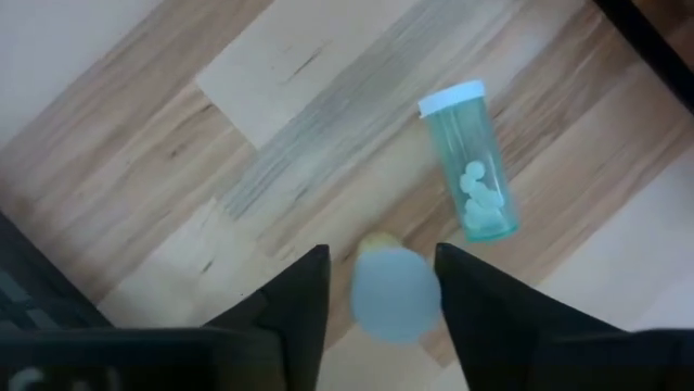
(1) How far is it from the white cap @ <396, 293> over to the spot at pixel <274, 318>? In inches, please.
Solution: 1.8 in
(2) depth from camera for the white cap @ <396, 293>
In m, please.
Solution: 0.099 m
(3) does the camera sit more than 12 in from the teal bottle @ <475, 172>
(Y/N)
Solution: N
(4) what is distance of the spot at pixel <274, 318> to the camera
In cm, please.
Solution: 6.2 cm
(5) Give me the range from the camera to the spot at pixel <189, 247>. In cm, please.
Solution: 16.0 cm
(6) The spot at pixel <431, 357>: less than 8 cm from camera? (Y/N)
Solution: N
